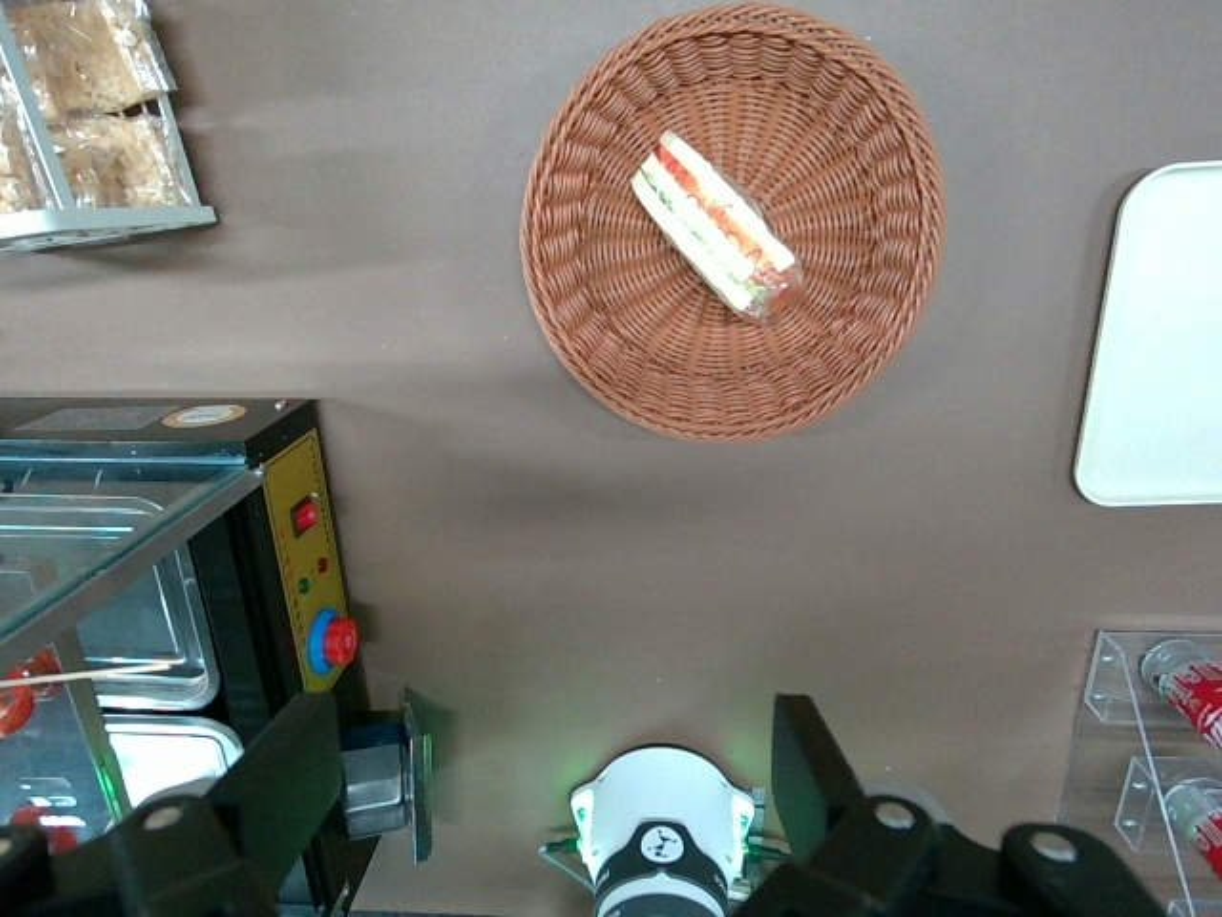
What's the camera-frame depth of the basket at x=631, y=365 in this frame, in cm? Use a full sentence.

The estimated depth of the basket at x=631, y=365 from the camera is 58.5 cm.

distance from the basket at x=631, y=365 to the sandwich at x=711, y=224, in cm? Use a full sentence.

A straight line from the basket at x=631, y=365 to the sandwich at x=711, y=224 would be 14.1 cm long.

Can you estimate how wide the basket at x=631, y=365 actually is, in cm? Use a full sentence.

The width across the basket at x=631, y=365 works out to 29.3 cm.

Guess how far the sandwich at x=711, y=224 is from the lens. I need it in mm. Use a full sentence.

The z-distance from the camera to the sandwich at x=711, y=224 is 478 mm.

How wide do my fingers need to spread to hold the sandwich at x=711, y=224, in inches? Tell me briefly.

The sandwich at x=711, y=224 measures 2.1 in across.

